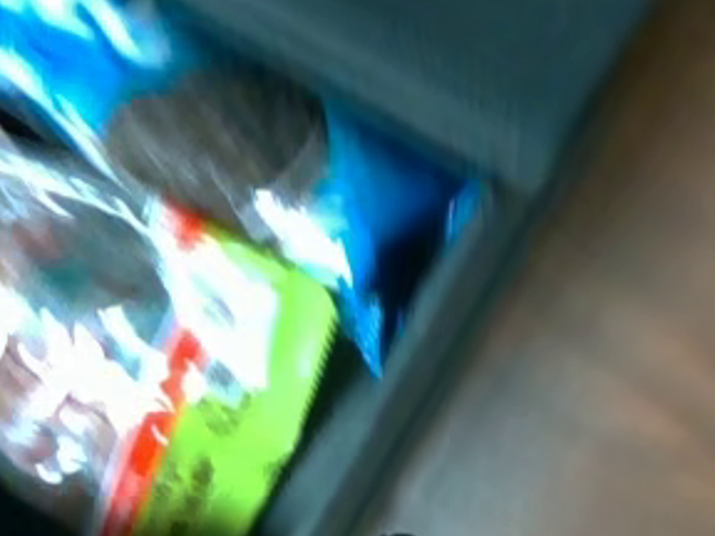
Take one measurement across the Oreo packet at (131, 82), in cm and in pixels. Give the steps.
True span ~ 3.2 cm
Opposite edges: (80, 153), (175, 22)
Span in the image = sqrt((175 - 80)**2 + (153 - 22)**2) = 162 px
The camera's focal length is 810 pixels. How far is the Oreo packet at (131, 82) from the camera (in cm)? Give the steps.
Depth = focal length * true span / span in the image = 810 * 3.2 / 162 = 16.0 cm
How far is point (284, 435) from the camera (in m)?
0.187
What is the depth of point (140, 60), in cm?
14.8
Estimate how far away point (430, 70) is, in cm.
9.3
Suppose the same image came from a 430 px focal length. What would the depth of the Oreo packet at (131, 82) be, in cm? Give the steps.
Depth = focal length * true span / span in the image = 430 * 3.2 / 162 = 8.5 cm
